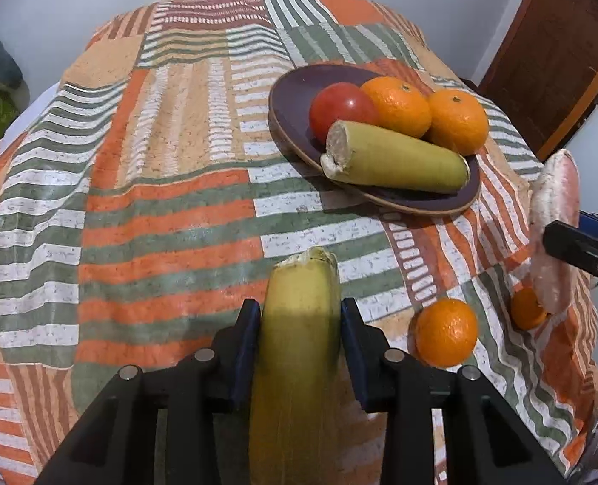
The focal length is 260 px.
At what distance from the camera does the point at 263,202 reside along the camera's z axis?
152mm

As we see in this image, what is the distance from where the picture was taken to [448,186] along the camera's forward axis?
156mm

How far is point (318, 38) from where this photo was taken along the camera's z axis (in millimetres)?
291

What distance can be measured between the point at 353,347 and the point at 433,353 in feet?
0.174

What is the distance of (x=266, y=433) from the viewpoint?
0.083 meters

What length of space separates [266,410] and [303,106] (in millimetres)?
203

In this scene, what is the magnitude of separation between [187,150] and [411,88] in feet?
0.583

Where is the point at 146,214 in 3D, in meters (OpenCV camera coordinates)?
(-0.092, -0.016, 0.137)

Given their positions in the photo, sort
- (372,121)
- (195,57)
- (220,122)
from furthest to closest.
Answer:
1. (195,57)
2. (220,122)
3. (372,121)

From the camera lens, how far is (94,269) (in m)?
0.118

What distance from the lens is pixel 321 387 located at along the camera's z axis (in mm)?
90

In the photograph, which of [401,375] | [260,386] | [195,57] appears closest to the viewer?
[401,375]

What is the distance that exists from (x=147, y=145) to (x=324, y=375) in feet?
0.599

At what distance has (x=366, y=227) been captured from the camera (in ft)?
0.511

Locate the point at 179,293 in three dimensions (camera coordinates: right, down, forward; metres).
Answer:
(-0.062, 0.027, 0.124)

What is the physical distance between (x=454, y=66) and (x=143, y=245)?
223.9 cm

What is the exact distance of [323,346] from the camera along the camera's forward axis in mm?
96

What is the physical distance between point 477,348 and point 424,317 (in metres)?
0.058

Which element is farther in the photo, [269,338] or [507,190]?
[507,190]

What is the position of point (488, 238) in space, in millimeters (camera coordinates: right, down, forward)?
(155, -3, 174)

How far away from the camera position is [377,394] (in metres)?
0.063

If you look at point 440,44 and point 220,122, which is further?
point 440,44

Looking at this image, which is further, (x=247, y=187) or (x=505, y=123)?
(x=505, y=123)
